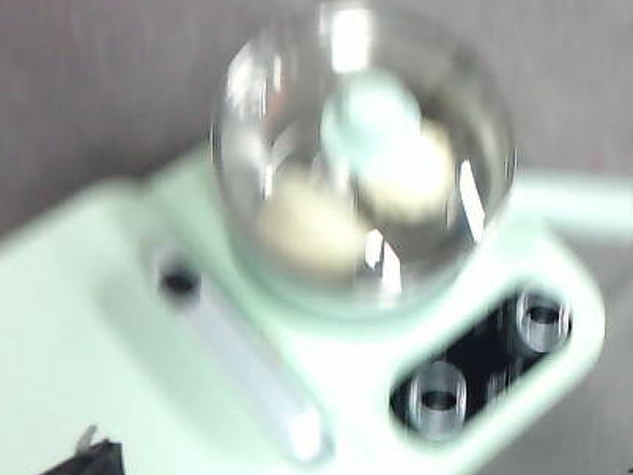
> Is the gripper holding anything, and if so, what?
Nothing that can be seen
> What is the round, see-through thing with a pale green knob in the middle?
It looks like a clear dome-shaped lid with pale yellowish items under it.
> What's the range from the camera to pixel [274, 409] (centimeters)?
33.8
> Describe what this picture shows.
A blurry view from above of a mint green appliance or holder with a clear round lid over pale yellowish items, next to a dark slot holding two clear round pieces.
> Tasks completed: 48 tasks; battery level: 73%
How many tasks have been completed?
48 tasks
